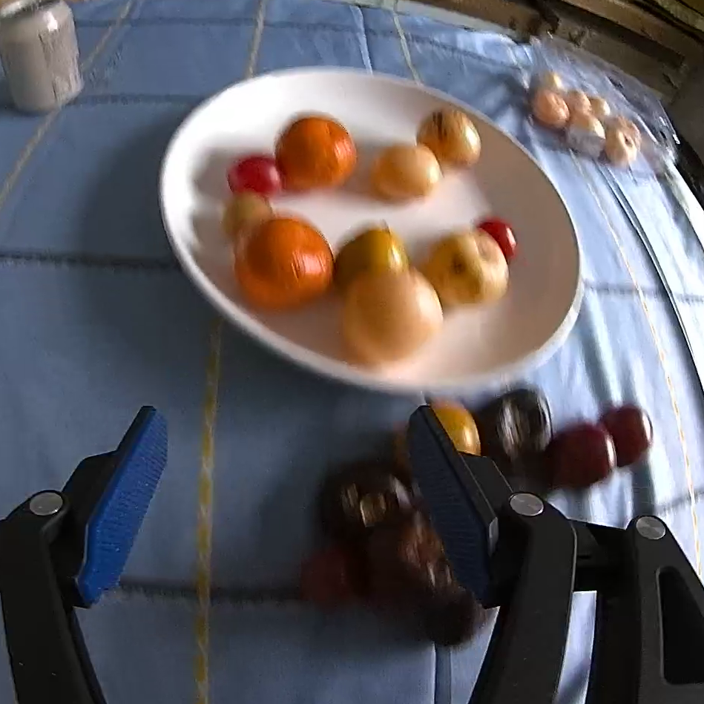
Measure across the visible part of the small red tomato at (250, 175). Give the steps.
Physical size ≈ 3.0 cm
Edges: (227, 175), (280, 175)
Size in the image = 280 - 227 = 53 px
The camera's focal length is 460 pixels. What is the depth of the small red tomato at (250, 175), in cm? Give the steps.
Distance from the camera = focal length × physical size / size in the image = 460 × 3.0 / 53 = 26.0 cm
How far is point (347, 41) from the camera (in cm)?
41.7
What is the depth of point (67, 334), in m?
0.215
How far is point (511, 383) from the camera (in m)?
0.228
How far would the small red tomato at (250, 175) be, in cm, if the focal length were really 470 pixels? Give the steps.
Distance from the camera = focal length × physical size / size in the image = 470 × 3.0 / 53 = 26.6 cm
